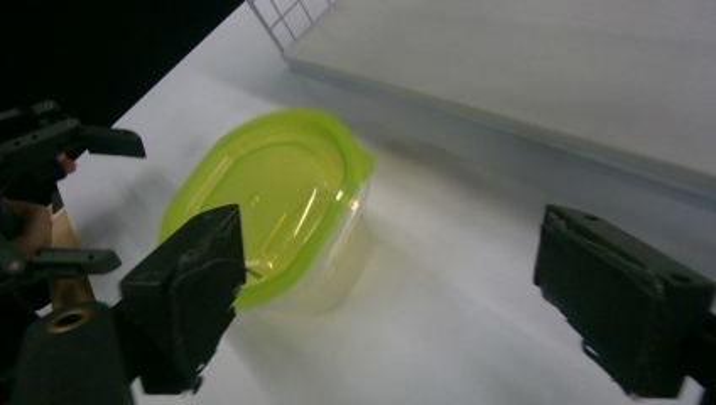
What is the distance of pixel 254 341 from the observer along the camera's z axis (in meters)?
0.200

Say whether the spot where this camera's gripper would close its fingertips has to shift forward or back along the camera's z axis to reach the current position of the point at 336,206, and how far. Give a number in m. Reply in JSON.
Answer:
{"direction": "forward", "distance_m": 0.032}

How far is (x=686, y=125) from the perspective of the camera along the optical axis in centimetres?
14.8

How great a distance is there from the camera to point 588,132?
0.163 m

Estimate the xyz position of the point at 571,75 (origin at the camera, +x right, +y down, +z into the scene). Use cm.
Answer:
(10.9, -6.5, 18.4)

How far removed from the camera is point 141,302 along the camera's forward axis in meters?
0.062

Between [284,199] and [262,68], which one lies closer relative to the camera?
[284,199]

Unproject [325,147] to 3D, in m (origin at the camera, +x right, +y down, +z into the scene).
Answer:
(-0.014, -0.026, 0.169)

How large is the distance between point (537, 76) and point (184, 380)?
0.205 meters

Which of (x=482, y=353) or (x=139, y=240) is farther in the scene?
(x=139, y=240)

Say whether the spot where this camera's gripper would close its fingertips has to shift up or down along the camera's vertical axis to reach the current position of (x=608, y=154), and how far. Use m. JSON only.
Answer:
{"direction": "up", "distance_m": 0.030}

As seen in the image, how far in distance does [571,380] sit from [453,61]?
0.589 ft

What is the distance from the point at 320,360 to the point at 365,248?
2.38 inches

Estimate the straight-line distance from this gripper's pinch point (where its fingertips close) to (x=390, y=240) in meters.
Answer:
0.085

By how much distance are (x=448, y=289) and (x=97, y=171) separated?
1.263 feet

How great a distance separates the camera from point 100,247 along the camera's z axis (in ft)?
1.012

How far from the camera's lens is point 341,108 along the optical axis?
0.890 feet

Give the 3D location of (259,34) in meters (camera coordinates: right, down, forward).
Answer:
(-0.106, -0.183, 0.396)

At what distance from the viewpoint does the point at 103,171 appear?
1.229 feet

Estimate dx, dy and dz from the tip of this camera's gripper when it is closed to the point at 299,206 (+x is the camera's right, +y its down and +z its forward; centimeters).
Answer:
(-3.4, -0.7, 4.9)

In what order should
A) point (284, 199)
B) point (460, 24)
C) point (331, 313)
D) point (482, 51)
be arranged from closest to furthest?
point (284, 199) → point (331, 313) → point (482, 51) → point (460, 24)

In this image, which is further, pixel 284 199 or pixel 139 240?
pixel 139 240

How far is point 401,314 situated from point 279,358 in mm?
69

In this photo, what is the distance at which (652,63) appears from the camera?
169 millimetres

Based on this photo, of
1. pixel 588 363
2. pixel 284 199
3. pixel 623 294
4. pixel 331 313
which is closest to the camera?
pixel 623 294

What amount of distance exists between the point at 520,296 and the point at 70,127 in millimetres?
298

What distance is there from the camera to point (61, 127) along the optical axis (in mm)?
249
